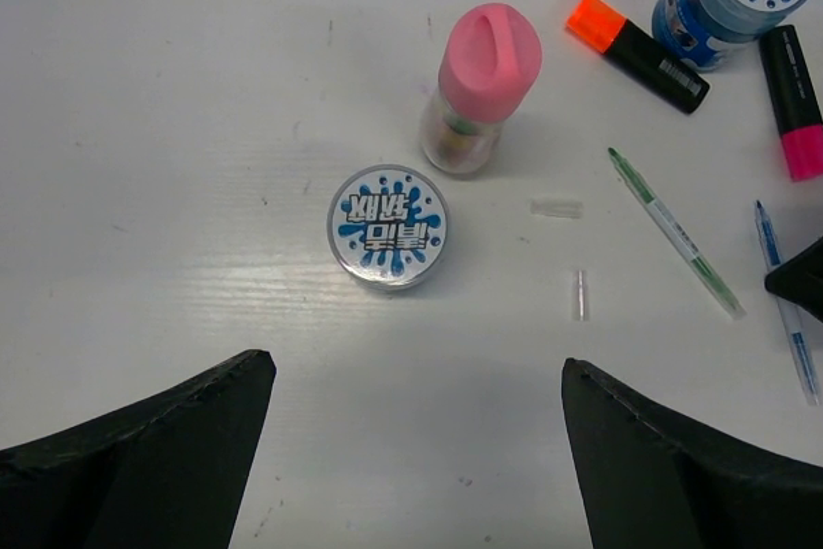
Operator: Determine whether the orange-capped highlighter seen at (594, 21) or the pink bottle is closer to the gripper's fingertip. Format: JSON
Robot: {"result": "pink bottle"}
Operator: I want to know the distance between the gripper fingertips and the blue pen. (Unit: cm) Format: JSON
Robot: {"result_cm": 33.1}
